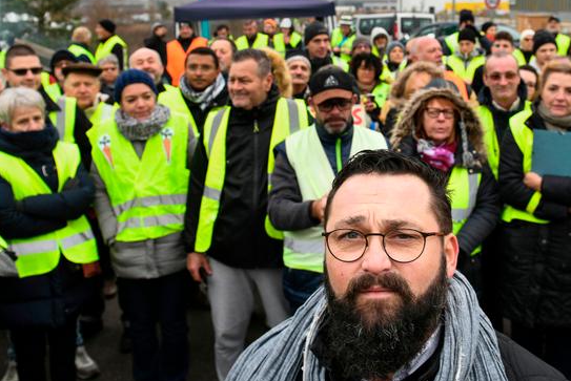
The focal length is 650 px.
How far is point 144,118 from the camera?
3.83m

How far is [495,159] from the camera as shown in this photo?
4.10 meters

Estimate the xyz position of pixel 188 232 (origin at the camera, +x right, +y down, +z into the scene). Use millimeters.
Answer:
(-570, 248, 3796)

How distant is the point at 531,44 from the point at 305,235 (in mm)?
8033

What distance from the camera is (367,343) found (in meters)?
1.51

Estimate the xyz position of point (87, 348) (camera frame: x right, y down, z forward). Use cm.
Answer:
(-152, 122, 494)

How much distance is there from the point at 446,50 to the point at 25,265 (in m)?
9.37

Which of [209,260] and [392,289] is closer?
[392,289]

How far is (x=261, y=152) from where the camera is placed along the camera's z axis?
3689mm

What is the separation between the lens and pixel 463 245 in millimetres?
3456

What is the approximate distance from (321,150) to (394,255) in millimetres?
1881

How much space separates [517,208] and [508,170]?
227mm

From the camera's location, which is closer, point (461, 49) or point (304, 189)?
point (304, 189)

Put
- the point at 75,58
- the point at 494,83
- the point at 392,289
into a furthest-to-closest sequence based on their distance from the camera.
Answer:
the point at 75,58 → the point at 494,83 → the point at 392,289

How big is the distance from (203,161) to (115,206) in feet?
1.98

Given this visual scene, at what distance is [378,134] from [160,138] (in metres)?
1.29

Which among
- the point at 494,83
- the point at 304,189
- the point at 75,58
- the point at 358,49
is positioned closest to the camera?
the point at 304,189

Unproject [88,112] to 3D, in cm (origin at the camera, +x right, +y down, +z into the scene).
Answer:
(-163, -64, 529)

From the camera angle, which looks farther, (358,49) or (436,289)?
(358,49)

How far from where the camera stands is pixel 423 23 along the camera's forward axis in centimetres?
2386

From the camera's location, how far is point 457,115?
353 centimetres

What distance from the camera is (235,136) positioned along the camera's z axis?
3.72 m

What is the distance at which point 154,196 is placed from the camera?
12.5 ft
